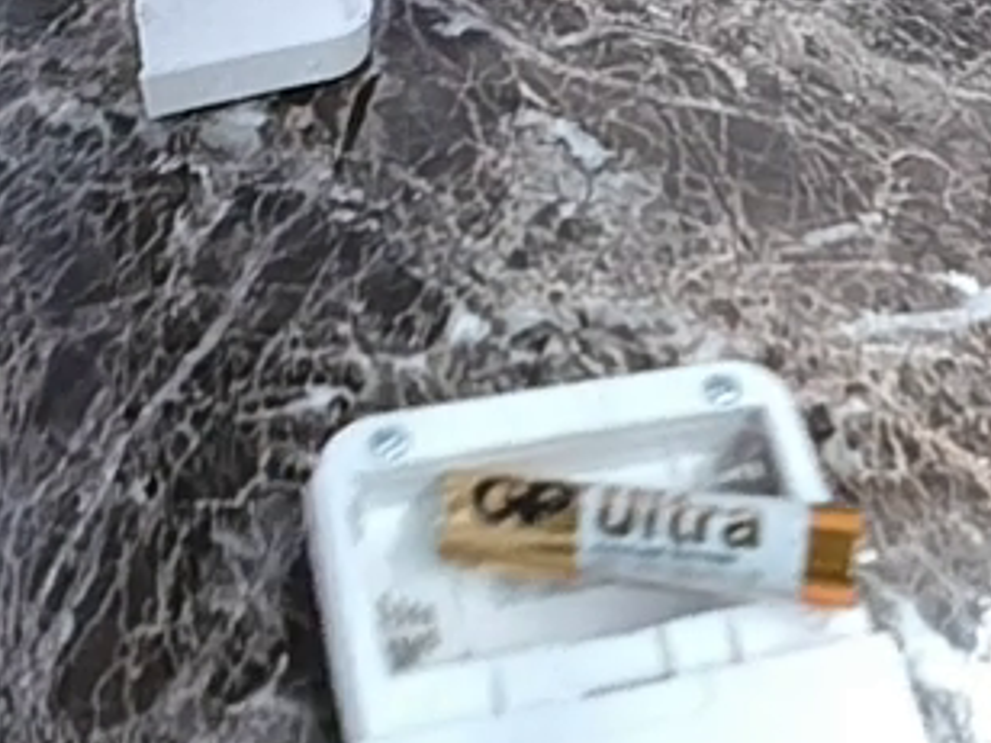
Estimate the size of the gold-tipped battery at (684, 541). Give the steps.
Real size ≈ 4.1 cm
Endpoints: (441, 517), (854, 558)
Size in pixels = √((854 − 441)² + (558 − 517)²) = 415 px
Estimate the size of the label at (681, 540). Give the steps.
Real size ≈ 2.2 cm
Endpoints: (581, 532), (805, 550)
Size in pixels = √((805 − 581)² + (550 − 532)²) = 225 px
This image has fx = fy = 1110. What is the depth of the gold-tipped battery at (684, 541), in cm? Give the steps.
Depth = focal length × real size / size in pixels = 1110 × 4.1 / 415 = 11.0 cm
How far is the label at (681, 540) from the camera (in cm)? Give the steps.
Depth = focal length × real size / size in pixels = 1110 × 2.2 / 225 = 10.9 cm
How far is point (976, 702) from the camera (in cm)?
12.6
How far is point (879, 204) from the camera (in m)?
0.16
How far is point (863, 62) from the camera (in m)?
0.17
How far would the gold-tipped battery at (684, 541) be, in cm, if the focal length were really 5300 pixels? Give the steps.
Depth = focal length × real size / size in pixels = 5300 × 4.1 / 415 = 52.4 cm
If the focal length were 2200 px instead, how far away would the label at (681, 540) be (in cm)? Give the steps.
Depth = focal length × real size / size in pixels = 2200 × 2.2 / 225 = 21.5 cm
